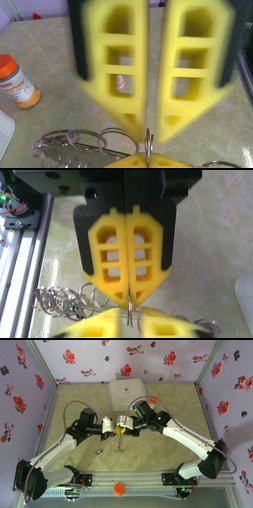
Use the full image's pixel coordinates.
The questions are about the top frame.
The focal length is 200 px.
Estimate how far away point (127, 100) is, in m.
0.075
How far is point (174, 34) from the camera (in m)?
0.064
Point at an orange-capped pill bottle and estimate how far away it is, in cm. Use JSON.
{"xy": [13, 81], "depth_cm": 36.5}
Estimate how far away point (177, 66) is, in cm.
7.2
